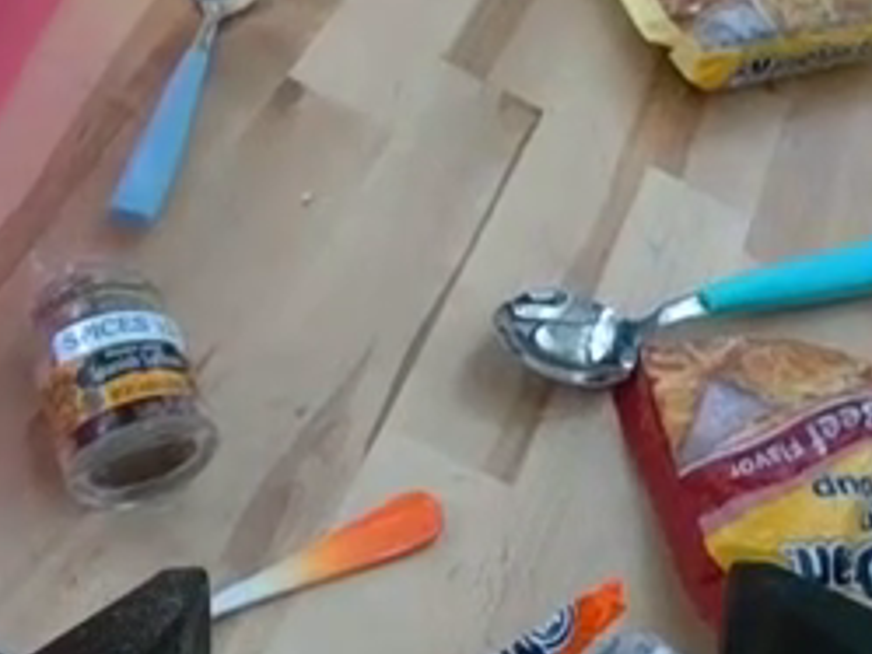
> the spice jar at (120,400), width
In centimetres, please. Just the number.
3.8
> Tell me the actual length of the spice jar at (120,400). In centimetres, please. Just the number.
6.4
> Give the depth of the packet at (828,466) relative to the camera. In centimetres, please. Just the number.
32.3
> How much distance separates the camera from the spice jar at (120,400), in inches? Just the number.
11.2
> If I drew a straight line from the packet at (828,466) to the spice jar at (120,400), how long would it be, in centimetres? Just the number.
19.8
